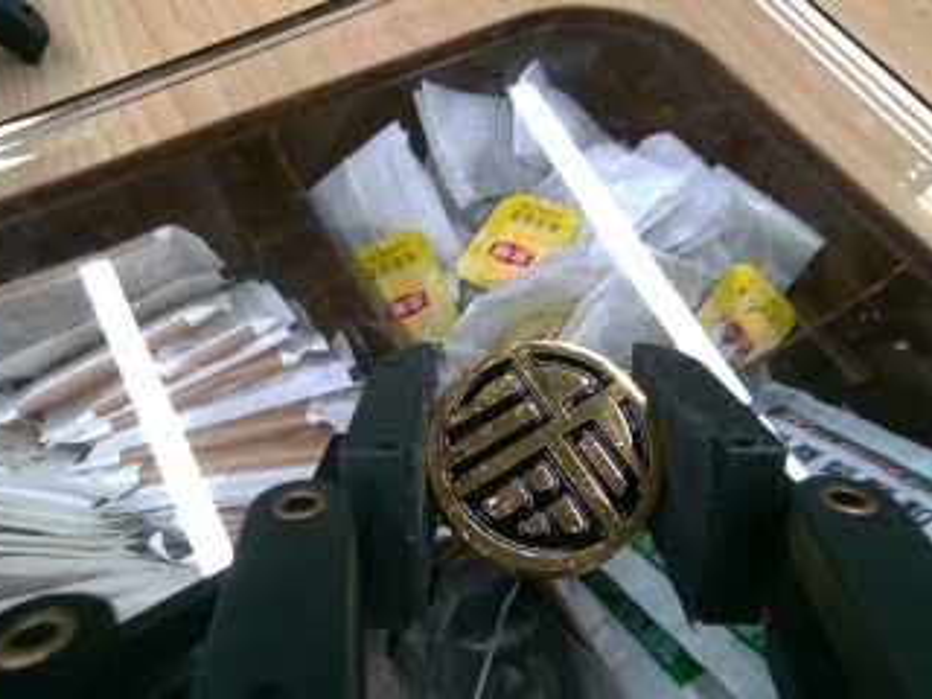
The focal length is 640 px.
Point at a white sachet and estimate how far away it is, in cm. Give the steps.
Pixel: (7, 316)
Edge pixels: (61, 262), (79, 320)
Apparent span = sqrt((79 - 61)^2 + (320 - 262)^2) = 61 px
Real span ≈ 1.5 cm
Distance from the camera = focal length * real span / apparent span = 640 * 1.5 / 61 = 15.7 cm
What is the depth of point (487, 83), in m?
0.203
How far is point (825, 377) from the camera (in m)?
0.196
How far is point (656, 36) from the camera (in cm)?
19.8
